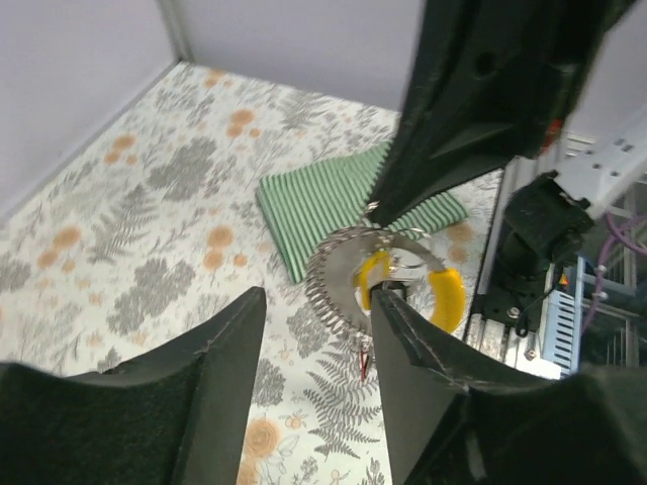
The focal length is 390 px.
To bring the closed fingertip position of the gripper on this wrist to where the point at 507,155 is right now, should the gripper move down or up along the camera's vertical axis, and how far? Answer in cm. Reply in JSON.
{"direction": "up", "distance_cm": 6.5}

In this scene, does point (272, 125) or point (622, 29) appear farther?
point (272, 125)

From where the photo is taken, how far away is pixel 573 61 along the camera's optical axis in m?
0.16

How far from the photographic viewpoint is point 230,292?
0.54 metres

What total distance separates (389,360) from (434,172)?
105 mm

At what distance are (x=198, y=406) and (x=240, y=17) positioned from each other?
2.855 ft

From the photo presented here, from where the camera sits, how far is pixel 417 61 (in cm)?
16.5

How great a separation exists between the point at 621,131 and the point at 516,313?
233 millimetres

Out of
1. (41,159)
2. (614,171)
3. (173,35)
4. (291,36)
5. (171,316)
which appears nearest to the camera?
(614,171)

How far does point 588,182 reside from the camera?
408 mm

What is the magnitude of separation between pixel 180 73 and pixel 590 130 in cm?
81.2

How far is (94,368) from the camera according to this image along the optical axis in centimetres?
48.1

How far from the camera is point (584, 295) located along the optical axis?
52.3cm

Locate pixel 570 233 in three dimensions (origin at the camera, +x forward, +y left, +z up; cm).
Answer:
(42.2, -26.5, 1.5)

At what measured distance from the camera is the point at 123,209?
0.62 metres

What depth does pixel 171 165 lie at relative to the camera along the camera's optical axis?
680 millimetres

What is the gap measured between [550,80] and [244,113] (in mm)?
671

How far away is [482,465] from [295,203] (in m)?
0.56

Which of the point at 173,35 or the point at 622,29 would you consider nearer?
the point at 622,29

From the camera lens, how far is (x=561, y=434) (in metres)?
0.04

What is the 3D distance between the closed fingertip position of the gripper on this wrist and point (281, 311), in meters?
0.38

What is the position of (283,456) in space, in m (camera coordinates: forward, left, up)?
(0.422, 0.046, -0.226)

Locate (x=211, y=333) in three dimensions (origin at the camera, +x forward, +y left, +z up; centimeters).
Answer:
(9.6, 2.8, -2.1)

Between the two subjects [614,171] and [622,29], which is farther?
[622,29]

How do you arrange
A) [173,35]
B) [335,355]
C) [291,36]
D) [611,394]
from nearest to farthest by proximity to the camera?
[611,394] → [335,355] → [291,36] → [173,35]

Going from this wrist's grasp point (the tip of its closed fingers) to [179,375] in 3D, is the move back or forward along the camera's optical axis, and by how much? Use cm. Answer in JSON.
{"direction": "back", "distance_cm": 8.3}

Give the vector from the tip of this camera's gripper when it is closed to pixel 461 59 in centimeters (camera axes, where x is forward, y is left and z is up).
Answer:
(0.2, -5.6, 9.2)
